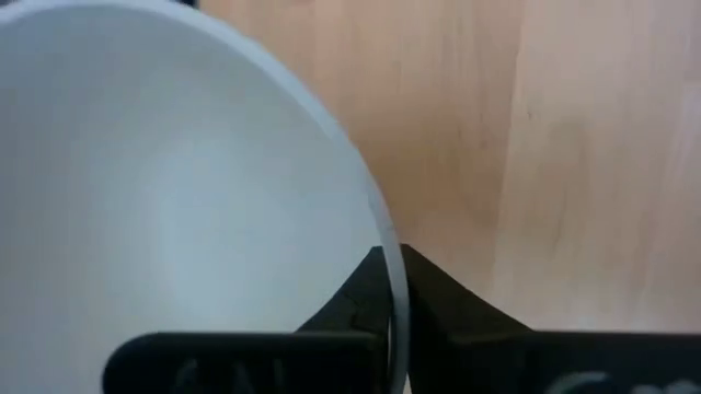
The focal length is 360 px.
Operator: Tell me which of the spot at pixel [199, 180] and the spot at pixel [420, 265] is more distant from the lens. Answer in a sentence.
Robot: My answer is the spot at pixel [199, 180].
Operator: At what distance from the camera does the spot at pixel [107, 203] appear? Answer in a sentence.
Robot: Its depth is about 130 mm.
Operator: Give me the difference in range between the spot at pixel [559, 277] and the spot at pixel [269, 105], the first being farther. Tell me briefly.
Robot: by 22 mm
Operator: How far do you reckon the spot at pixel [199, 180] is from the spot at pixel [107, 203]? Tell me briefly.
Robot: About 35 mm, straight-line.
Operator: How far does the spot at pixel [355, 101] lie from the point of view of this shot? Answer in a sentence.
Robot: The camera is 166 mm from the spot at pixel [355, 101].
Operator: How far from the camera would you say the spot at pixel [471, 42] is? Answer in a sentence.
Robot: It's about 135 mm away.
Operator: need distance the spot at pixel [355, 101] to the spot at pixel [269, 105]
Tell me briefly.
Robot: About 70 mm.
